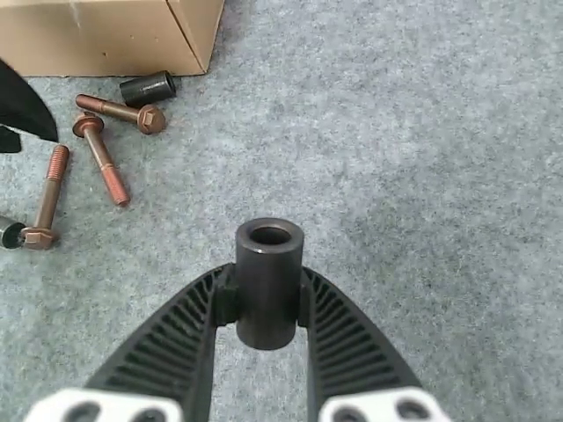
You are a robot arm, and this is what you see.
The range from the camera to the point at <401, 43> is 27 cm.
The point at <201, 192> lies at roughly 25 cm from the camera.
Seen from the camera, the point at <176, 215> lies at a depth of 25 cm.
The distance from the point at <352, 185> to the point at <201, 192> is 10 cm.
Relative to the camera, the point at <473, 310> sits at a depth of 21 cm.
